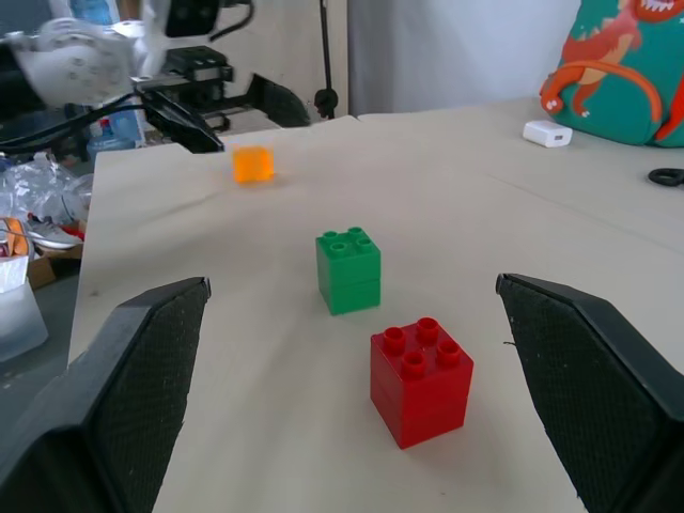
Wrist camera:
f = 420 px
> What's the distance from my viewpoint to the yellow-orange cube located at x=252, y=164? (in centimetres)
44.9 centimetres.
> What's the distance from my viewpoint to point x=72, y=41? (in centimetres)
30.3 centimetres.
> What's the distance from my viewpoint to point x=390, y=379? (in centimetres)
16.9 centimetres.
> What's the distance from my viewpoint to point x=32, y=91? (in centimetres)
30.3 centimetres.
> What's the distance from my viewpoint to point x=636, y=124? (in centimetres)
52.7 centimetres.
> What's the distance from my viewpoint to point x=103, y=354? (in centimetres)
6.4 centimetres.
